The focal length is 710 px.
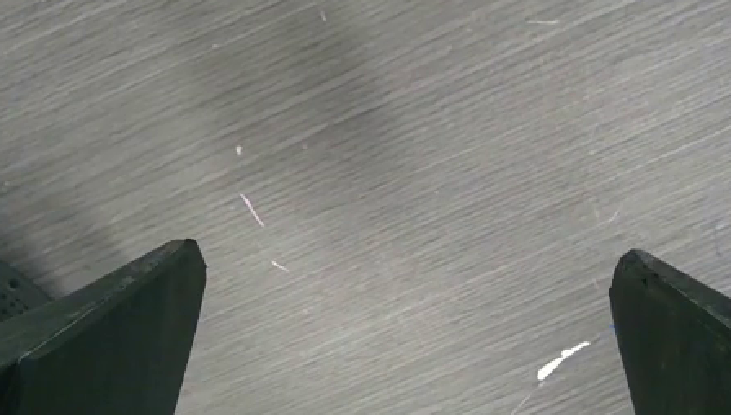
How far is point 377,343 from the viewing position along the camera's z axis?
30.8 cm

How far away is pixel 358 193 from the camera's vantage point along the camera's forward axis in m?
0.29

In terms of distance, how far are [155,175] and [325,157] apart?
0.07 metres

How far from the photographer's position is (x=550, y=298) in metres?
0.30

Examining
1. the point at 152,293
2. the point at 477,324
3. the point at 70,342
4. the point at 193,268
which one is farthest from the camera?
the point at 477,324

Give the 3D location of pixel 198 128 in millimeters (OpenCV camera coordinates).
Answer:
(-66, -32, 284)

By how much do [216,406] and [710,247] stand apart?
0.741 ft

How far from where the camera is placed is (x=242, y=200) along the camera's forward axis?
29.2cm

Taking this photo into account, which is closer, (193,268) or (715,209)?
(193,268)

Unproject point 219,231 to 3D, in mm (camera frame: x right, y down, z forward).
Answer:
(-59, 9, 295)

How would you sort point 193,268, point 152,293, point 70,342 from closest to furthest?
point 70,342 < point 152,293 < point 193,268

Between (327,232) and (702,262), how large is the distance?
0.16 metres

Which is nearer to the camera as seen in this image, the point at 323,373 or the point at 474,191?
the point at 474,191

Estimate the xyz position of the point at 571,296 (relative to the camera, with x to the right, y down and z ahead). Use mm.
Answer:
(90, 39, 302)

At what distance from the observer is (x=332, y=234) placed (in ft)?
0.97

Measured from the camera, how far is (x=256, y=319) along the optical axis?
0.30 metres

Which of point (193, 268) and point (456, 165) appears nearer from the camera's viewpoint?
point (193, 268)

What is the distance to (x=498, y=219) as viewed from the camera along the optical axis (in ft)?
0.96

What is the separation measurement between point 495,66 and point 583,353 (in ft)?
0.44

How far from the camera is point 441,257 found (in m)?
0.30

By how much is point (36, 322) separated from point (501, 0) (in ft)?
0.71

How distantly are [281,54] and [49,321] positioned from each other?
189 millimetres

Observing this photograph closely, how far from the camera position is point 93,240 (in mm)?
296
